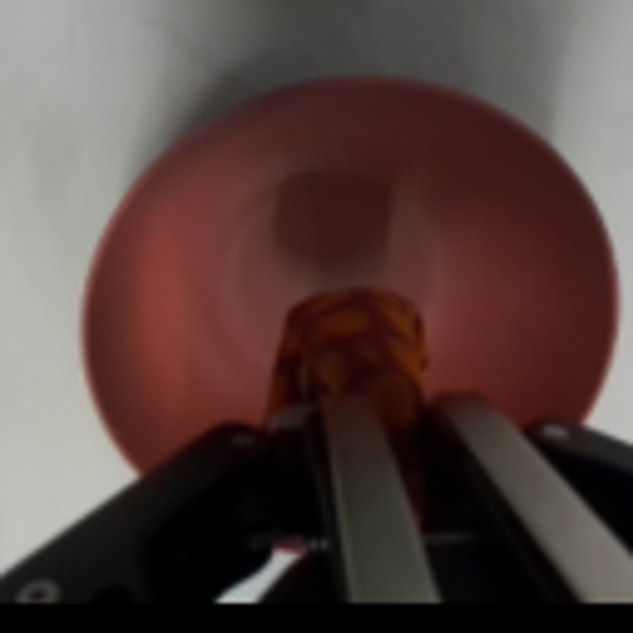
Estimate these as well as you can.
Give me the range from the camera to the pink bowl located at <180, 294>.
23.1 cm.
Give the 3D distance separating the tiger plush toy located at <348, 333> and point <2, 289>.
16.8 cm.
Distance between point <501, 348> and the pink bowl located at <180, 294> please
12.6 cm.
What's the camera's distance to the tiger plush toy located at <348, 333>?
14.1 cm.
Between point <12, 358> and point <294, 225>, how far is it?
13.7 cm.
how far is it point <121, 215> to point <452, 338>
14.6 cm.
